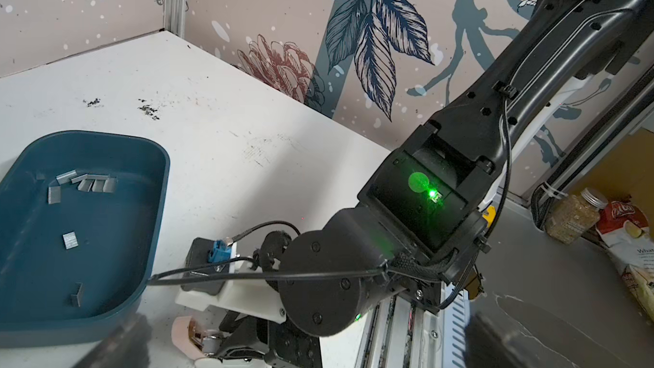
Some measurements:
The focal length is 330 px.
### Judged from the camera's view, is the sentence 'the pink lid seen at x=188, y=332 is not on the gripper's left' true or false?
false

### From the viewpoint of someone looking back toward the camera, is the pink lid seen at x=188, y=332 on their left or right?
right

